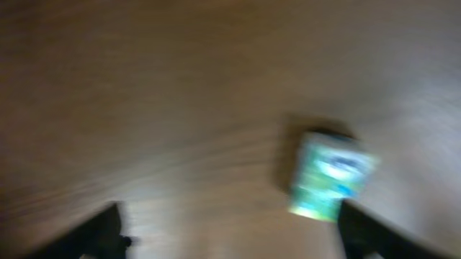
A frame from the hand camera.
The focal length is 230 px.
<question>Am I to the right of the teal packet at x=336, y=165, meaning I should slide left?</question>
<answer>nope</answer>
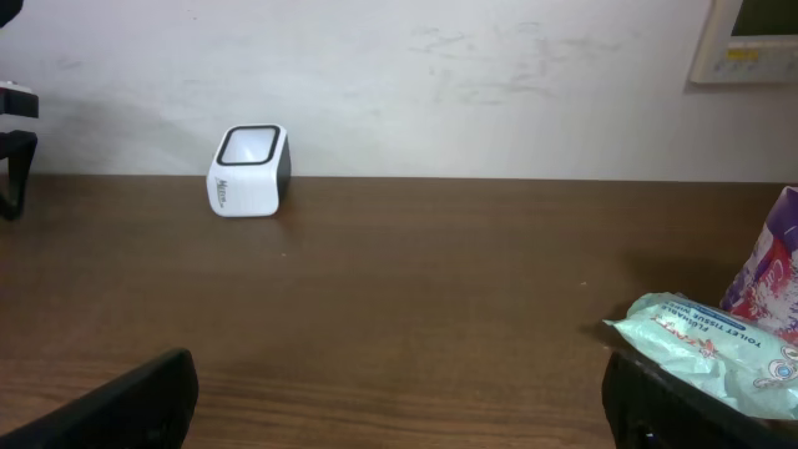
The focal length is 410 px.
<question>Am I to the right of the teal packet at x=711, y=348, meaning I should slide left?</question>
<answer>nope</answer>
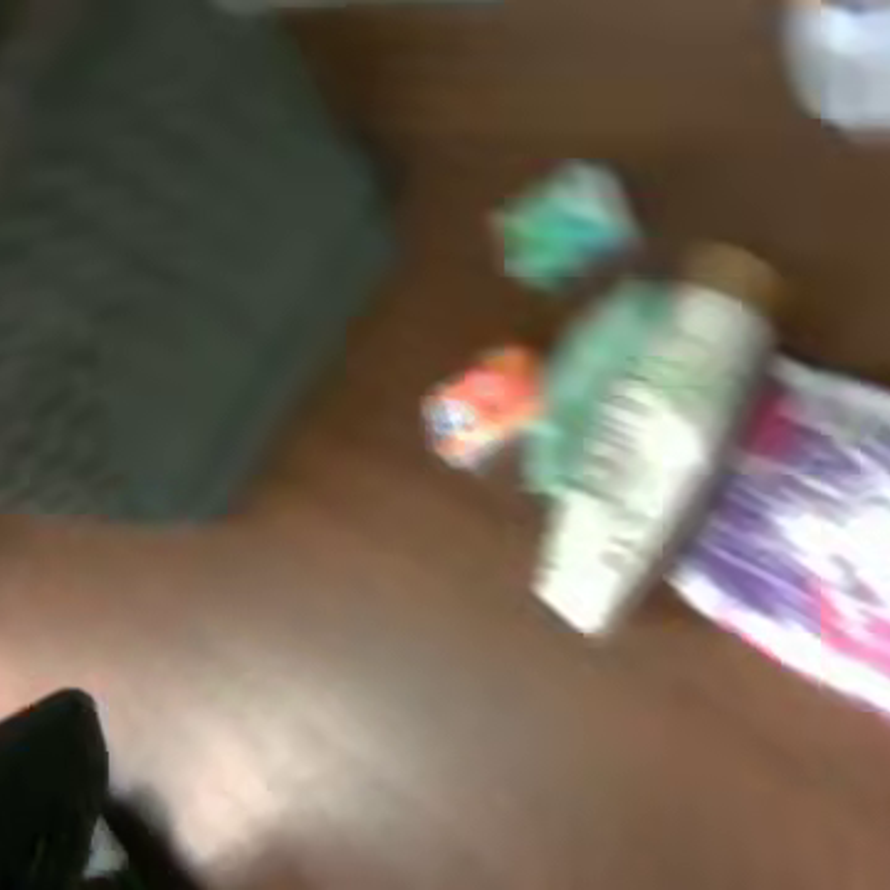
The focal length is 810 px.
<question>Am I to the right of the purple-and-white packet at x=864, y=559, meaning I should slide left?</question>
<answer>nope</answer>
